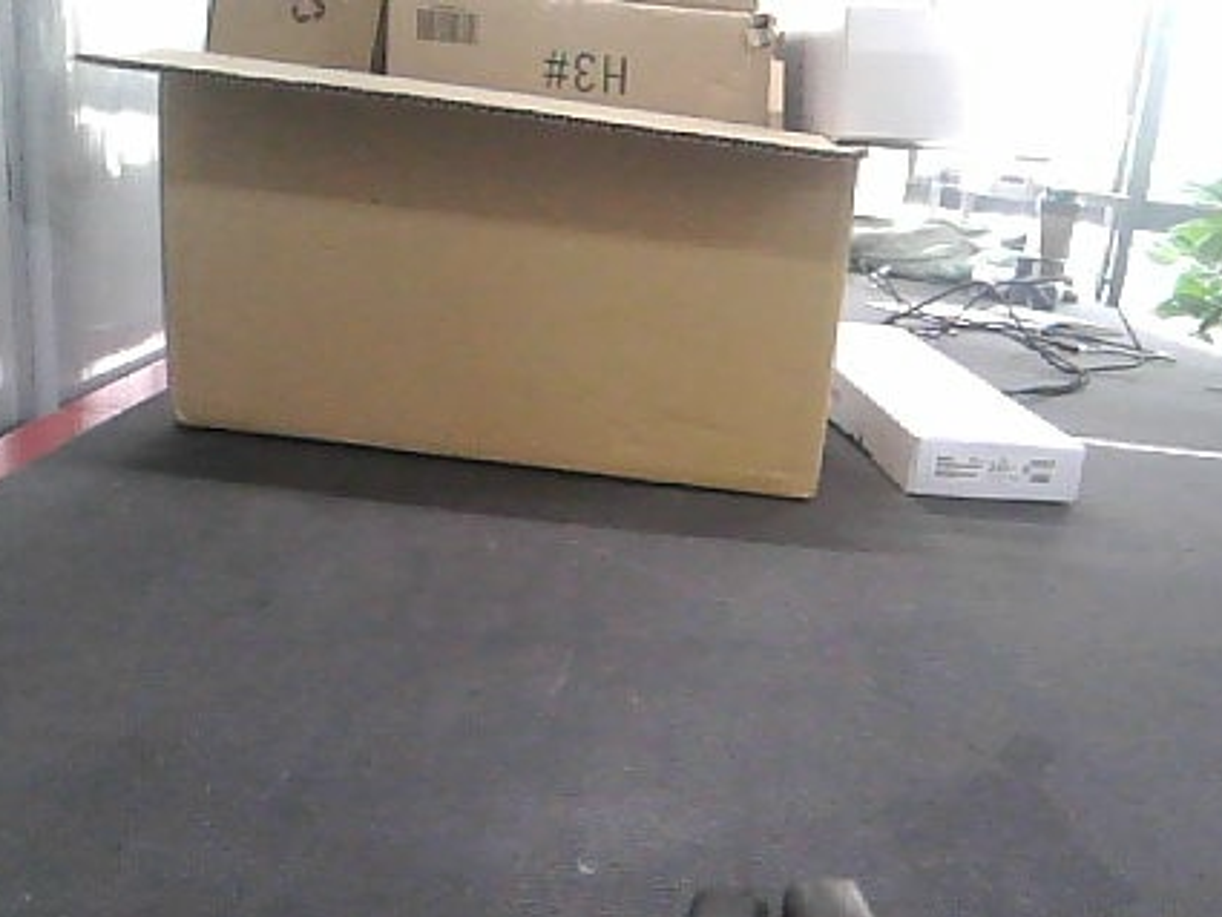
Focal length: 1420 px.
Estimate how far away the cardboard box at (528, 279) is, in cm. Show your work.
Actual size ≈ 44.5 cm
Opposite edges: (164, 235), (837, 317)
Apparent size = √((837 - 164)² + (317 - 235)²) = 678 px
Depth = focal length × actual size / apparent size = 1420 × 44.5 / 678 = 93.2 cm
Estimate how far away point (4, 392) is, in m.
0.99
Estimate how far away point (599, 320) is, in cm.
95.7
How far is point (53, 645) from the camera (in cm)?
62.5
